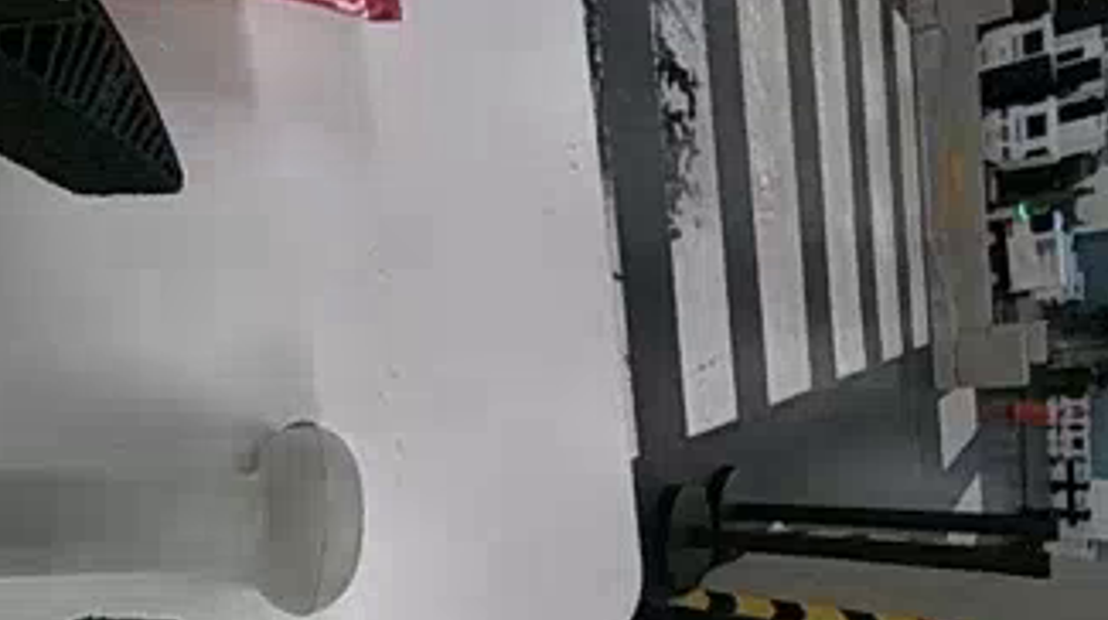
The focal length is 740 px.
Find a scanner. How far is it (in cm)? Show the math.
Pixel: (308, 519)
Opposite edges: (299, 420), (311, 610)
Apparent span = sqrt((311 - 299)^2 + (610 - 420)^2) = 190 px
Physical span: about 6.5 cm
Depth = focal length * physical span / apparent span = 740 * 6.5 / 190 = 25.3 cm
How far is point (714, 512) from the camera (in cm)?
242.9
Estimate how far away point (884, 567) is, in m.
2.292
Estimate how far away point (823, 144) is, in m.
3.503
